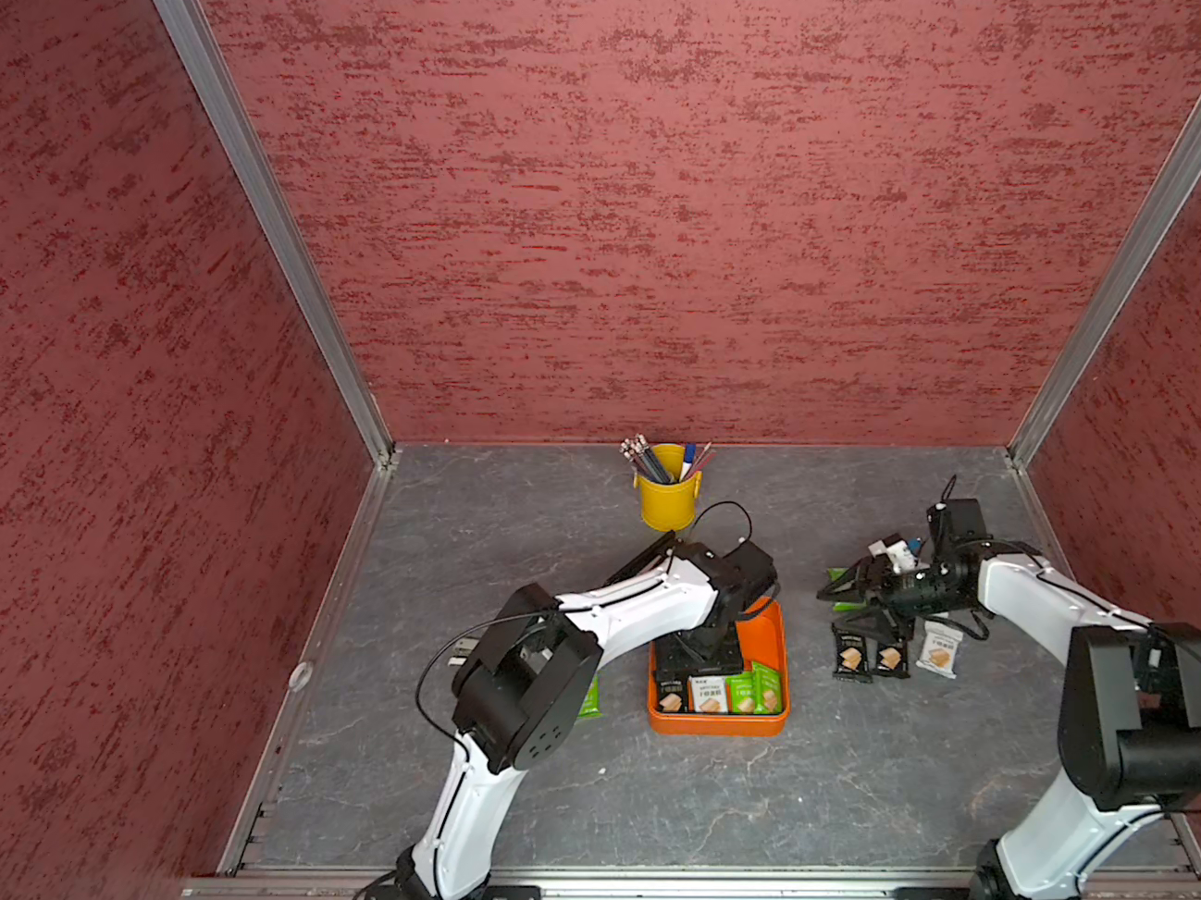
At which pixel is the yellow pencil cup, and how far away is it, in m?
(667, 504), 1.074 m
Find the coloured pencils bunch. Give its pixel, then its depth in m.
(635, 450), 0.991 m
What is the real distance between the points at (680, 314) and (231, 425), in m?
0.640
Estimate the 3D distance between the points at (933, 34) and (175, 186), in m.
0.875
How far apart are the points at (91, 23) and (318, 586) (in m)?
0.728
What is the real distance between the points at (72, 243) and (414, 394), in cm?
56.8
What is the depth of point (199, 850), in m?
0.804
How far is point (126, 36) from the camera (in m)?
0.689
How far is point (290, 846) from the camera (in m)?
0.807
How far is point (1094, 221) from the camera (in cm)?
94.2
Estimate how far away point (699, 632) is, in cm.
76.3
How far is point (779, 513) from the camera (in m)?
1.151
